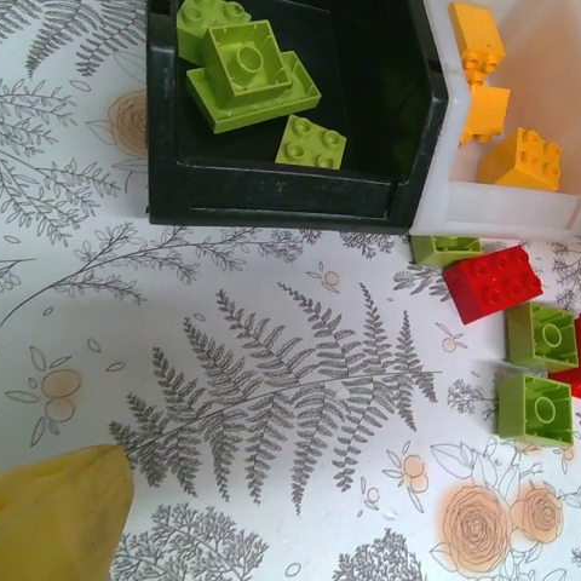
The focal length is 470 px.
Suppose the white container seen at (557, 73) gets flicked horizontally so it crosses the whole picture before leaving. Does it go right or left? left
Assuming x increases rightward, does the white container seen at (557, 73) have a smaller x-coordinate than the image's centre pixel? no
